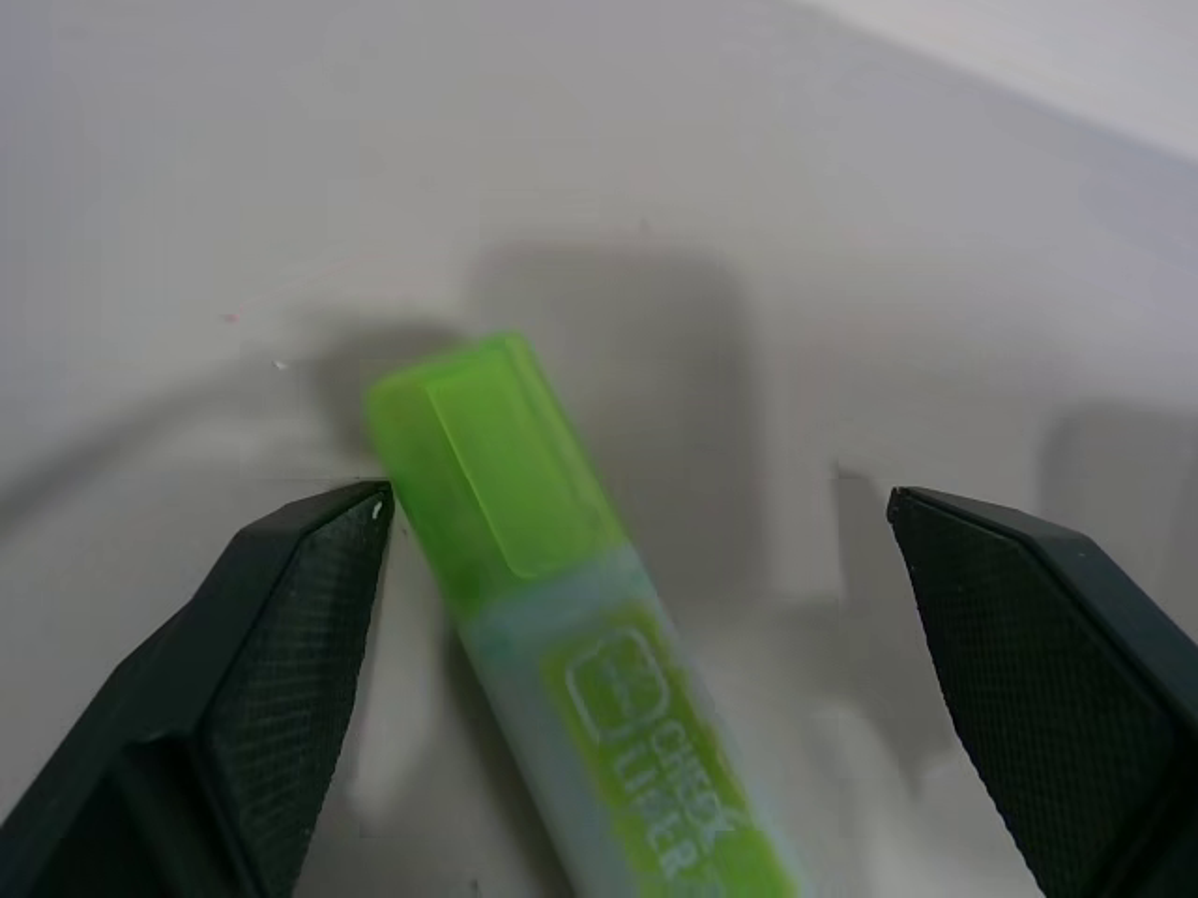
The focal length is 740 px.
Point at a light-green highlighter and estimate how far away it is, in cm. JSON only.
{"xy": [618, 739], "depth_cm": 8.1}
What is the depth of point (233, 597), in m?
0.066
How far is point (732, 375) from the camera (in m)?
0.120
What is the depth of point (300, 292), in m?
0.106
